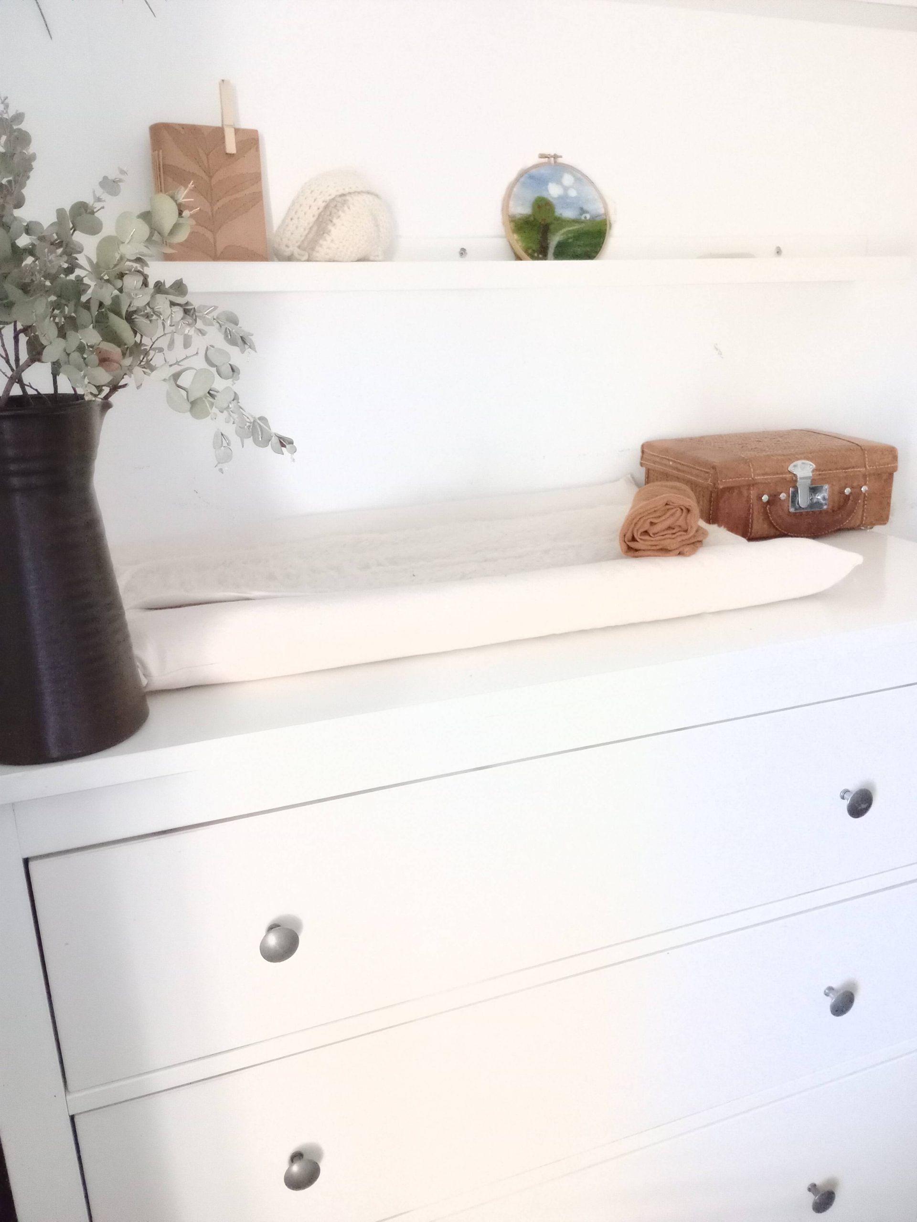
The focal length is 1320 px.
Operator: Need depth of the wooden clothespin at (228, 116) from the camera.
1: 0.86 m 2: 1.49 m
Robot: 2
Operator: Find the distance between the wooden embroidery hoop at (538, 166) and the camera.
1: 0.92 m 2: 0.29 m 3: 1.64 m 4: 0.51 m
Robot: 3
Operator: What is the depth value of the tan suitcase at (780, 480)?
1: 0.21 m 2: 0.83 m 3: 1.65 m 4: 0.42 m
Robot: 3
Operator: At what distance from the camera does the spot at pixel (23, 1027) appear?
1: 0.70 m 2: 1.18 m
Robot: 2
Operator: What's the as-the-crow-flies distance from the tan suitcase at (780, 480) to the rolled brown blanket at (662, 522)?
1: 0.20 m 2: 0.29 m 3: 0.09 m 4: 0.14 m
Robot: 2
Operator: i need the depth for the rolled brown blanket at (662, 522)
1: 5.91 m 2: 2.91 m 3: 0.70 m 4: 1.43 m
Robot: 4
